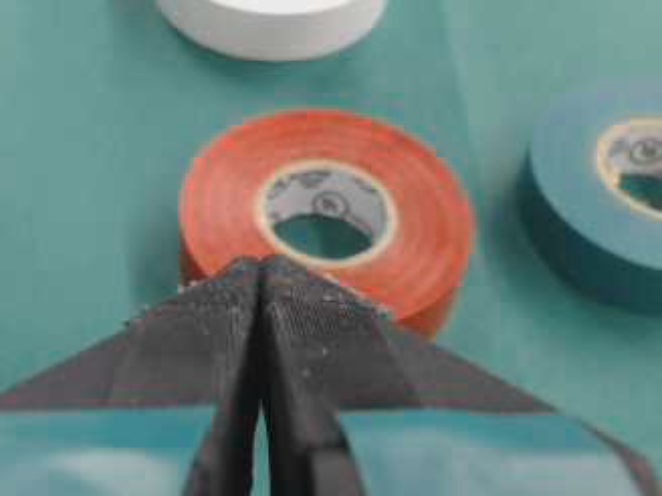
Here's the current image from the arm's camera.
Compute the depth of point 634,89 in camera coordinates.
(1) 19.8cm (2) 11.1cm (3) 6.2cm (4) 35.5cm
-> (4)
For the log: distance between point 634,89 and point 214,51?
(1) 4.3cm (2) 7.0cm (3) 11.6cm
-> (3)
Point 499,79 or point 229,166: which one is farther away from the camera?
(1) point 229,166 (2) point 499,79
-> (2)
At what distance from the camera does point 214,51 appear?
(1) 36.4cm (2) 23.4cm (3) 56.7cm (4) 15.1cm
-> (1)
